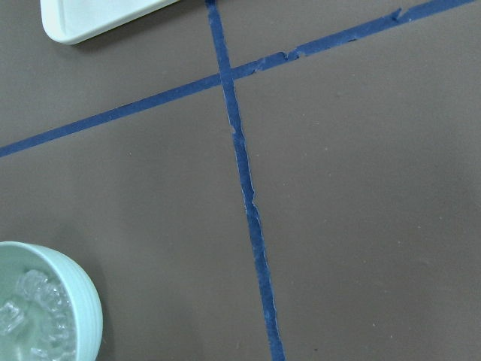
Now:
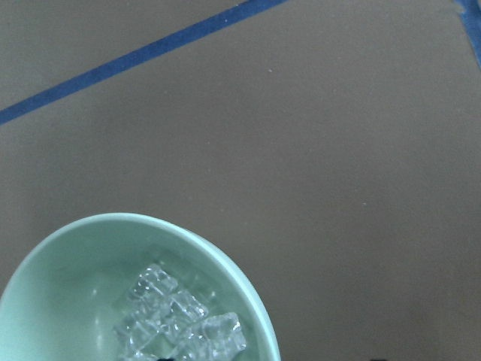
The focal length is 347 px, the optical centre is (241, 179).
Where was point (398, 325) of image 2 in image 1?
[178, 317]
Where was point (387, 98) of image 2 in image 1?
[188, 181]
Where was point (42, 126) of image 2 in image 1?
out of view
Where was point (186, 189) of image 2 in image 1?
[77, 223]
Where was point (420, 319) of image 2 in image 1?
[189, 315]
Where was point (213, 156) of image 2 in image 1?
[94, 204]
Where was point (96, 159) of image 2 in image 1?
[29, 197]
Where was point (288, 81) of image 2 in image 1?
[138, 162]
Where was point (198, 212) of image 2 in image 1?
[82, 238]
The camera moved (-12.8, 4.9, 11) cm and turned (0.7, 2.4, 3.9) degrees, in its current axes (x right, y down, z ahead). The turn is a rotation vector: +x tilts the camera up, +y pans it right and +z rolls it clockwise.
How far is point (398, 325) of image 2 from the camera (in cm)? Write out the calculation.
Same point in image 1: (178, 317)
Lens distortion: small
With the camera's turn undone = (178, 317) rotated by (-0.7, -2.4, -3.9) degrees = (172, 328)
Shift in x = 172 - 398 = -226 px
Pixels from centre = 172 - 241 = -69 px
Depth = (focal length * move right - pixels from centre * move ahead) / shift = (347 * (-12.8) - (-69) * 11) / (-226) = (-4441.6 - (-759)) / (-226) = -3682.6 / (-226) = 16.3 cm
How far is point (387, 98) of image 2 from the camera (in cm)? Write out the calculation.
Same point in image 1: (188, 181)
Lens distortion: small
With the camera's turn undone = (188, 181) rotated by (-0.7, -2.4, -3.9) degrees = (173, 189)
Shift in x = 173 - 387 = -214 px
Pixels from centre = 173 - 241 = -68 px
Depth = (focal length * move right - pixels from centre * move ahead) / shift = (347 * (-12.8) - (-68) * 11) / (-214) = (-4441.6 - (-748)) / (-214) = -3693.6 / (-214) = 17.3 cm
